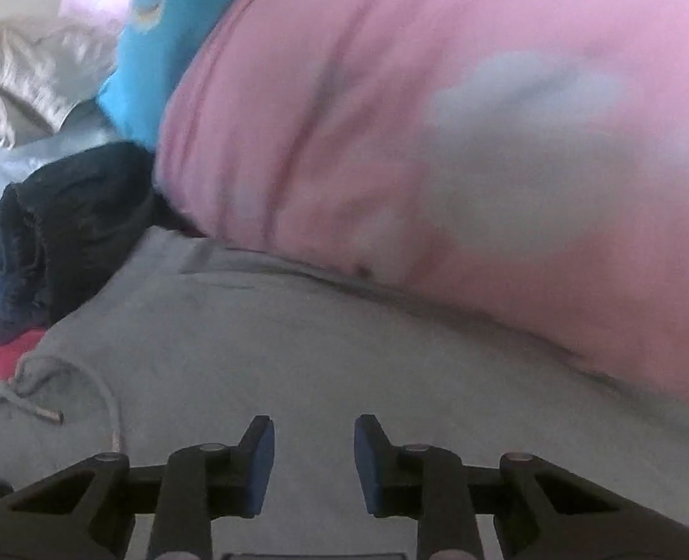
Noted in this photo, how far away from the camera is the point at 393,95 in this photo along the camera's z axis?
0.231 m

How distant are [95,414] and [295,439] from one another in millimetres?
123

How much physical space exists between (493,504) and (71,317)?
1.063 feet

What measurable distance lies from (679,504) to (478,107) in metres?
0.207

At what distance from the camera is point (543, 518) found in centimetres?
6.4

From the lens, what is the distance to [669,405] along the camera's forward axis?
20.0cm

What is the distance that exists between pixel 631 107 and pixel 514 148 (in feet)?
0.199

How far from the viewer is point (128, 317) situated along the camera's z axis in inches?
11.77

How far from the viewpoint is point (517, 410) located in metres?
0.210

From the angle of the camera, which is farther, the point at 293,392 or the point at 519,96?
the point at 293,392

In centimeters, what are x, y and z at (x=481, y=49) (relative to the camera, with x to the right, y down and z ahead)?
(6.5, -10.8, 19.6)

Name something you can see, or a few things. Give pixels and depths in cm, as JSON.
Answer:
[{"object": "crumpled dark navy garment", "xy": [68, 235], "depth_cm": 31.1}, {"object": "grey fleece garment", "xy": [321, 336], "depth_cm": 27.2}, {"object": "bulky pink duvet", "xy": [510, 134], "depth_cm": 20.6}]

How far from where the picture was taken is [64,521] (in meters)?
0.057

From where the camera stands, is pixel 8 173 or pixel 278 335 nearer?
pixel 278 335

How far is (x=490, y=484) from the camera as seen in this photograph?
82mm

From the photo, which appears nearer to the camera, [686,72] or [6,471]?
[686,72]

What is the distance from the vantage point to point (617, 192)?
189mm

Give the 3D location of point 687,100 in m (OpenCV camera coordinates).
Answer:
(0.149, -0.079, 0.155)
